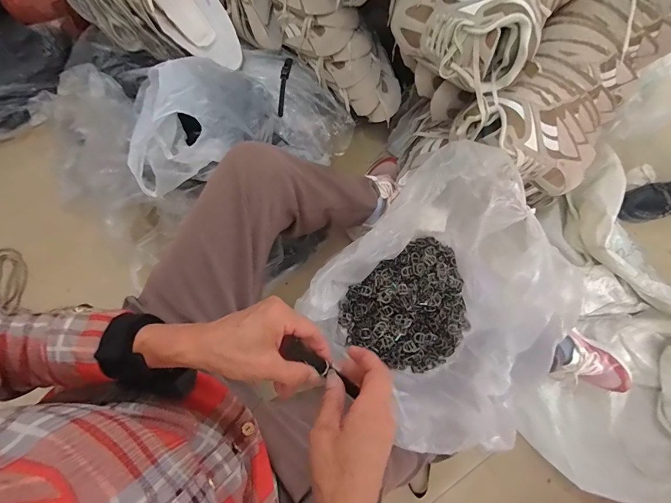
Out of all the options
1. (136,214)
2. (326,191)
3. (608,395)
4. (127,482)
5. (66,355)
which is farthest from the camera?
(608,395)

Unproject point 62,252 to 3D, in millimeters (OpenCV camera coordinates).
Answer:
(-658, 2, 816)

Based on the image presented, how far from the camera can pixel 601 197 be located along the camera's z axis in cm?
74.3

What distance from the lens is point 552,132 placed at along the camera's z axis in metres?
0.561

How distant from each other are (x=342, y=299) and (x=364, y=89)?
47.9 centimetres

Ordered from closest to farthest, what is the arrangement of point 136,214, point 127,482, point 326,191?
point 127,482 → point 326,191 → point 136,214

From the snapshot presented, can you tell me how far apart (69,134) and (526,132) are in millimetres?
875

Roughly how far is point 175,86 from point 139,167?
170 mm

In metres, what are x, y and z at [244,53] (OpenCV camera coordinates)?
(-0.203, -0.443, 0.757)

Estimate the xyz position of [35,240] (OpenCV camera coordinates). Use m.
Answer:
(-0.729, -0.028, 0.824)

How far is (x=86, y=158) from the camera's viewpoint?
0.711 metres

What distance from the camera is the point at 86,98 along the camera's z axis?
653mm

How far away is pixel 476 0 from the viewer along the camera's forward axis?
1.700 ft

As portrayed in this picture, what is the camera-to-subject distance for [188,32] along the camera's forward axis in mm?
703

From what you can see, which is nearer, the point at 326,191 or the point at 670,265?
the point at 326,191

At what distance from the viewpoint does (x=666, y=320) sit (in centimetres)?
78.4

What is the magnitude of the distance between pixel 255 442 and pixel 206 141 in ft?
1.431

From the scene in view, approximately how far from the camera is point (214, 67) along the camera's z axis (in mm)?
594

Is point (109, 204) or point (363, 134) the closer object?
point (109, 204)

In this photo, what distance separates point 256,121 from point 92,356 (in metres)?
0.492

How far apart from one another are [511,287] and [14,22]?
1148 millimetres

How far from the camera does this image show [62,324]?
28.8 cm

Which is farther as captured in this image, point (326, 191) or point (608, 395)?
point (608, 395)
